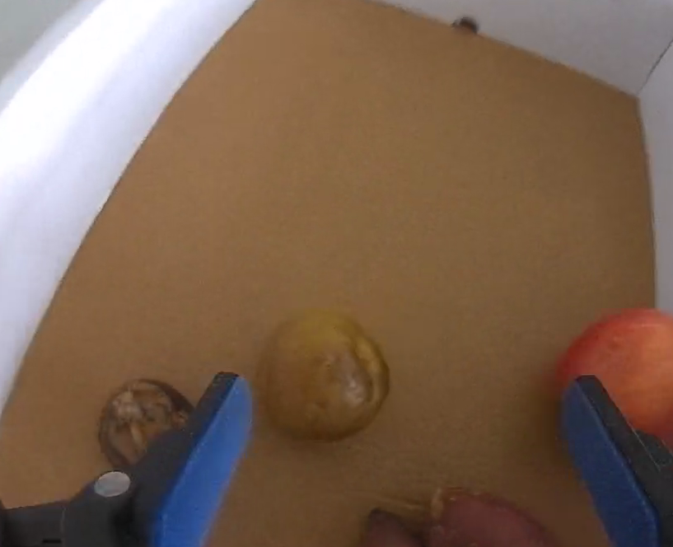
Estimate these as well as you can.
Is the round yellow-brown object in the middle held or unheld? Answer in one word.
Unheld
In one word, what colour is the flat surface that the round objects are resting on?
Brown
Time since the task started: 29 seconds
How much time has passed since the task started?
29 seconds have passed since the task started.
In this picture, how far from the camera is the surface at x=23, y=123? Give it in centimetres. Use a full sentence.
From the viewpoint of this photo, the surface at x=23, y=123 is 15.6 centimetres away.
Depth of the surface at x=33, y=189 from the viewer? Give it in centimetres. Use a full sentence.
The surface at x=33, y=189 sits 17.6 centimetres from the camera.
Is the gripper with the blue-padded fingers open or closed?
The gripper is open.
